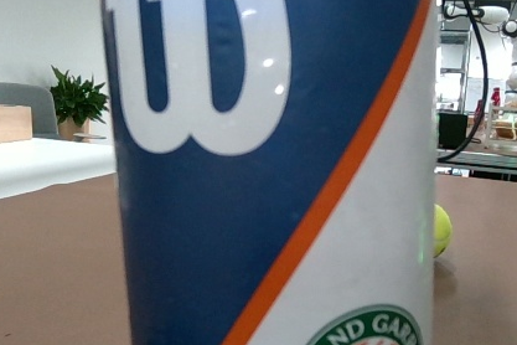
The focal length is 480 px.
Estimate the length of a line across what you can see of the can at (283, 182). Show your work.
Actual size: about 5.7 cm
Endpoints: (119, 196), (433, 171)
Size in pixels = sqrt((433 - 119)^2 + (196 - 171)^2) = 315 px
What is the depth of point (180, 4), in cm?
7.1
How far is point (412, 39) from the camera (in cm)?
8.0
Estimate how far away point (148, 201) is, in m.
0.081
